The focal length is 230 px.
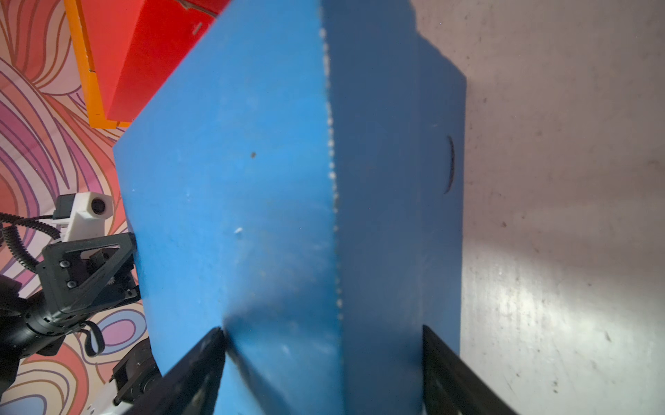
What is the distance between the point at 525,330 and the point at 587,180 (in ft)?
0.246

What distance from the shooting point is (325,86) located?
0.154ft

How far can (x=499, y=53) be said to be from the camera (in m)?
0.115

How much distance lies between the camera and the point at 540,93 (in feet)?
0.351

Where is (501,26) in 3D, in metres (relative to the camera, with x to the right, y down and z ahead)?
(0.087, -0.082, 0.113)

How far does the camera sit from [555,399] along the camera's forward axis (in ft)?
0.387

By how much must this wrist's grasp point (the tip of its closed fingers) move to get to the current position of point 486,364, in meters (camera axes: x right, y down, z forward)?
(0.096, 0.036, 0.042)

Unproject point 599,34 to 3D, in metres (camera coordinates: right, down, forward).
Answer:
(0.111, -0.065, 0.093)

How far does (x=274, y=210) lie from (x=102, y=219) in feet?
1.235

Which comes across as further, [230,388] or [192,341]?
[192,341]

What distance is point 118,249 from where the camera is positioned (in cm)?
25.7

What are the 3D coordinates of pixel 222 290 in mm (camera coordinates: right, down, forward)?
(-41, 32, 95)

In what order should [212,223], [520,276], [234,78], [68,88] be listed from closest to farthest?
[234,78] < [212,223] < [520,276] < [68,88]

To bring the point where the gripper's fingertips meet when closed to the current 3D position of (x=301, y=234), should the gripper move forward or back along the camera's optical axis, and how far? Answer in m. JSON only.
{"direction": "back", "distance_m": 0.038}

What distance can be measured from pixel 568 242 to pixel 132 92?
1.063 feet

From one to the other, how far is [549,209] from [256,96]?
0.450 feet

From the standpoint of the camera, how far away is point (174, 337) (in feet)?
0.530

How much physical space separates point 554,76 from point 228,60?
136 mm

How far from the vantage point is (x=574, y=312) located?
10.9 cm

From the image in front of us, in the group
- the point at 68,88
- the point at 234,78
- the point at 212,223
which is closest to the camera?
the point at 234,78

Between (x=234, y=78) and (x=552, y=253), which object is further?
(x=552, y=253)

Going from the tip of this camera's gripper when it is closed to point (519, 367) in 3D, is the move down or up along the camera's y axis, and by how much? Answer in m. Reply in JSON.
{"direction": "down", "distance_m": 0.031}

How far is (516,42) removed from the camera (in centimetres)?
11.0

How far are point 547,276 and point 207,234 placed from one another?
0.160 meters

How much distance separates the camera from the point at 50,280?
0.728 feet

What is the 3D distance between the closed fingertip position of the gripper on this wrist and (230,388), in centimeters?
4.5

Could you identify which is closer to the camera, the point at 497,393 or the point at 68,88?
the point at 497,393
